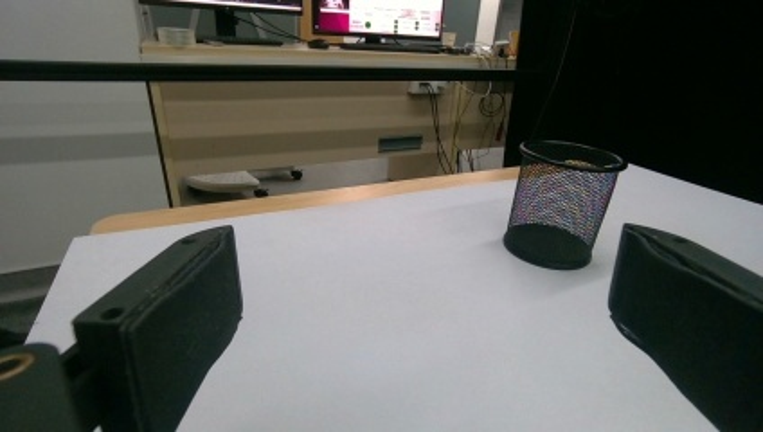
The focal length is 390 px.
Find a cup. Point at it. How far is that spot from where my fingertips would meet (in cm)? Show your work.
Where the fingertips would meet: pixel (415, 242), depth ≈ 11.4 cm
Cup: pixel (567, 170), depth ≈ 31.6 cm
Ahead = object depth - fingertip depth = 31.6 - 11.4 = 20.2 cm
Right of the fingertips ≈ 14.1 cm
Down from the fingertips ≈ -4.5 cm
Straight-line distance = sqrt(ahead^2 + right^2 + down^2) = sqrt(20.2^2 + 14.1^2 + (-4.5)^2) = 25.0 cm
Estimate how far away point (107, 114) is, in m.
1.158
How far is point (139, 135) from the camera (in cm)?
121.8
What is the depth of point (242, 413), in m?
0.204
